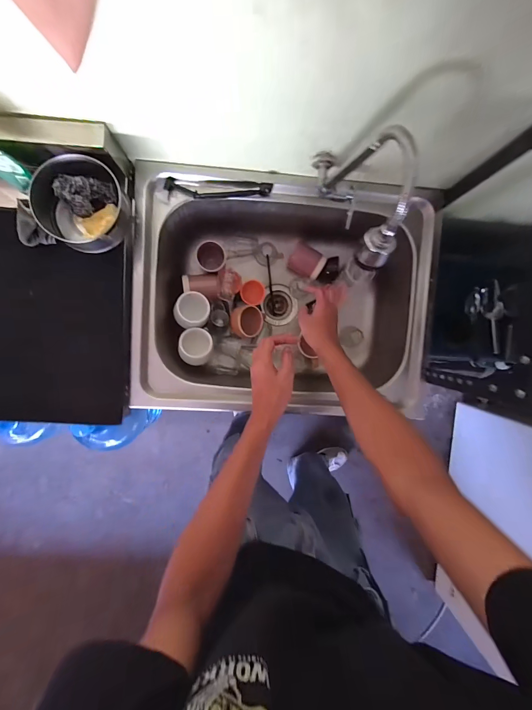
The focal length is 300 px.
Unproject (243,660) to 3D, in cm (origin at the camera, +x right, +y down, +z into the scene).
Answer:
(-1.7, 23.0, 22.4)

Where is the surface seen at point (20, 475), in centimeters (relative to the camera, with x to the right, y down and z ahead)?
(-115.5, 56.9, 140.1)

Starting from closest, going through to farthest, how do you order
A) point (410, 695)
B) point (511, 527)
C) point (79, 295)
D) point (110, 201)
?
point (410, 695) < point (110, 201) < point (79, 295) < point (511, 527)

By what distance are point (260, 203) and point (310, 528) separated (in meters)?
0.665

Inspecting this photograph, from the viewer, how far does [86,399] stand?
0.688m

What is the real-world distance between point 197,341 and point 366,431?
41.2 cm

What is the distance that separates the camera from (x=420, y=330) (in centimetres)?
64.2

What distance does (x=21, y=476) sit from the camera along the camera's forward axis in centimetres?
140.1

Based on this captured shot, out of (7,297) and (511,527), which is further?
(511,527)

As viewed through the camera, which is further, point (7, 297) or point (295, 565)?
point (7, 297)

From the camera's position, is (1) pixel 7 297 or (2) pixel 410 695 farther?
(1) pixel 7 297

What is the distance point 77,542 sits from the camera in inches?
58.64

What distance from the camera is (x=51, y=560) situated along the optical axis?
1521mm

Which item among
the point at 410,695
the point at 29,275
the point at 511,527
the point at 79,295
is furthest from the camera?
the point at 511,527

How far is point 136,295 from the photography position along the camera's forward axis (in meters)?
0.594

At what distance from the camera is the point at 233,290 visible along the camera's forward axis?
0.717 m

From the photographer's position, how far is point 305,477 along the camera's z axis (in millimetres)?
1014

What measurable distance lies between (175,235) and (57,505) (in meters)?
1.471

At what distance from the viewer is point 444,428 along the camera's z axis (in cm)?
150.9

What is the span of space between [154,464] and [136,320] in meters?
1.051

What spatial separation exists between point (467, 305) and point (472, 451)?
849mm

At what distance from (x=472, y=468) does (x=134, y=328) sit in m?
1.453

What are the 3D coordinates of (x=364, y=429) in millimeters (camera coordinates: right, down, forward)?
(142, 108, 431)
